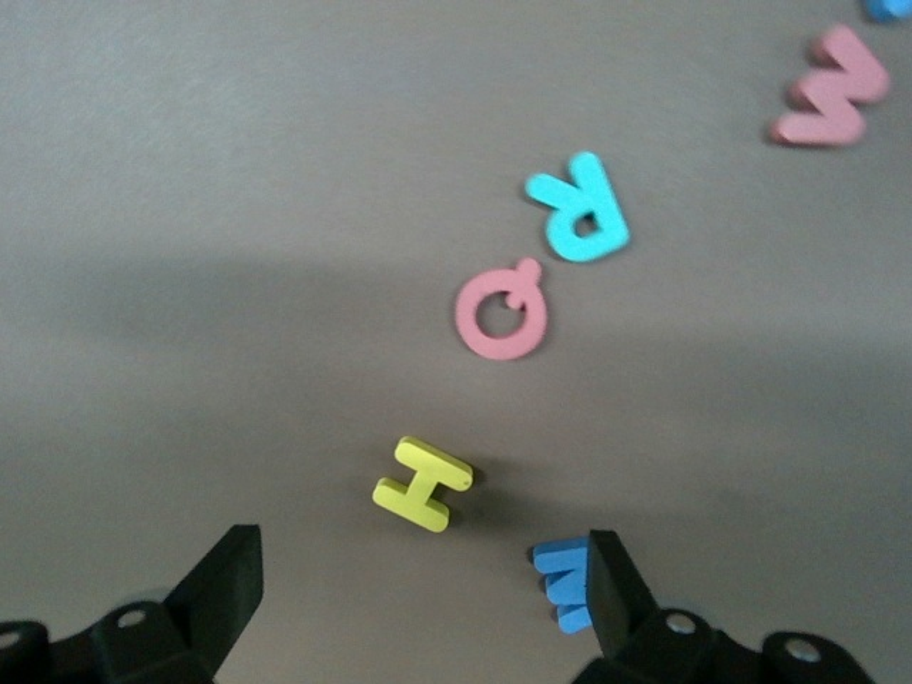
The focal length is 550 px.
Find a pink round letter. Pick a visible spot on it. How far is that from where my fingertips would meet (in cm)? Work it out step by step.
Where the fingertips would meet: at (425, 556), depth ≈ 16.4 cm
Pink round letter: at (517, 281), depth ≈ 19.4 cm
Forward = object depth - fingertip depth = 19.4 - 16.4 = 3.0 cm
Right of the fingertips ≈ 3.0 cm
Down from the fingertips ≈ -8.6 cm
Distance = √(forward² + right² + down²) = √(3.0² + 3.0² + (-8.6)²) = 9.6 cm
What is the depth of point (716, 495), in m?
0.214
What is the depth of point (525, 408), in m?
0.211
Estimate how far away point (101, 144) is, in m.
0.199
